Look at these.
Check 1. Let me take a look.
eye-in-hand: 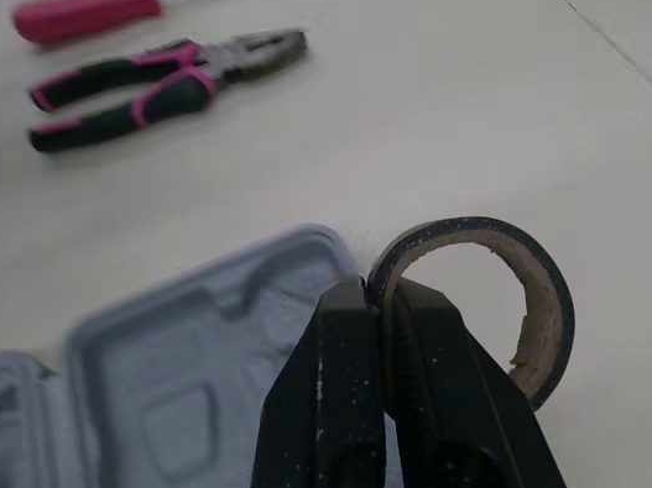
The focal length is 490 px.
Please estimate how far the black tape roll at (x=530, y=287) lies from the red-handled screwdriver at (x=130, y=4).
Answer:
0.311 metres
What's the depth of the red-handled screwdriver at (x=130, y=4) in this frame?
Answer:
0.304 metres
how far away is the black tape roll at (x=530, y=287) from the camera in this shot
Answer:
0.087 metres
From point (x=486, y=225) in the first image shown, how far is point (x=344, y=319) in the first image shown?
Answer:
0.032 metres
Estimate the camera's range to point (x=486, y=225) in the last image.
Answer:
0.084 metres
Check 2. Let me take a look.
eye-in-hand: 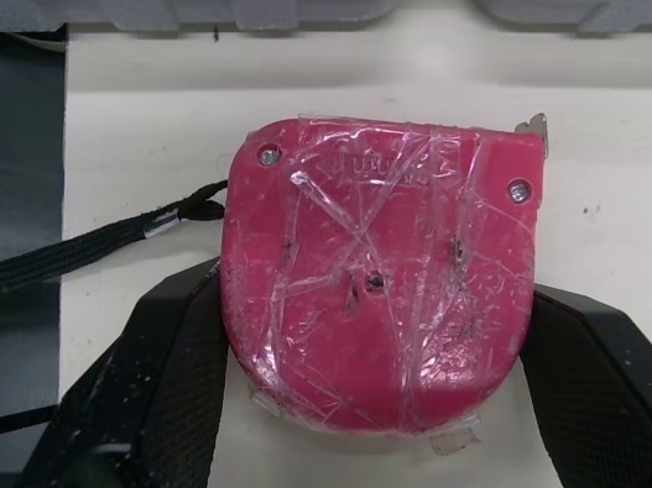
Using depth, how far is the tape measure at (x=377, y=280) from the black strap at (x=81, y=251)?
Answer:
0.061 metres
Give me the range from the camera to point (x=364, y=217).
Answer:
0.085 metres
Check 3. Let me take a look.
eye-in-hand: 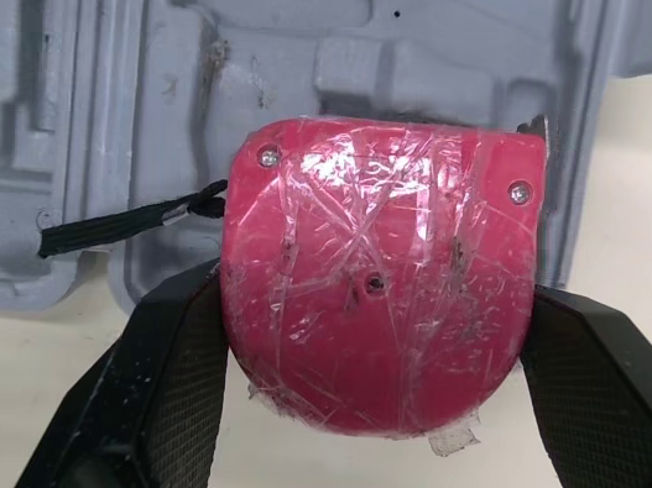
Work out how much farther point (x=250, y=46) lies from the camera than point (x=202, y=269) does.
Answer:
0.036 metres
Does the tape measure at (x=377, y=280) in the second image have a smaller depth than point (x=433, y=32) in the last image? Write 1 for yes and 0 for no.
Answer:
1
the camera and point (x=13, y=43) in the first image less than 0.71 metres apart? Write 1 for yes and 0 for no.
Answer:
1
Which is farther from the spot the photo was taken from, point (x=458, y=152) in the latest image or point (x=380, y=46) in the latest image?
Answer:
Point (x=380, y=46) in the latest image
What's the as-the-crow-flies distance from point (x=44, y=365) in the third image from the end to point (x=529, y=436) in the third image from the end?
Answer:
0.204 metres
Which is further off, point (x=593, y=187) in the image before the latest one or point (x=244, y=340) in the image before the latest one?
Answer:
Point (x=593, y=187) in the image before the latest one
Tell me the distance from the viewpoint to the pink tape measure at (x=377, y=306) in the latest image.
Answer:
0.082 metres
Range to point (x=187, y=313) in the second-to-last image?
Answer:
0.074 metres
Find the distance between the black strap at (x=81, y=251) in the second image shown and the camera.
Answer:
0.100 metres
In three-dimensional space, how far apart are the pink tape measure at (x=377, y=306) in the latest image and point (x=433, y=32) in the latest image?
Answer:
0.084 metres
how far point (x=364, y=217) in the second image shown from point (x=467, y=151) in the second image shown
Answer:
0.023 metres
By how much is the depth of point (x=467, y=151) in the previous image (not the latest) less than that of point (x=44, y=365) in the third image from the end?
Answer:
0.116 metres
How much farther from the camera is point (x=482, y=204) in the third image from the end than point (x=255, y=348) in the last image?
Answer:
0.136 metres
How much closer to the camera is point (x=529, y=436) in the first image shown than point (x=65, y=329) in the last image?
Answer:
0.087 metres
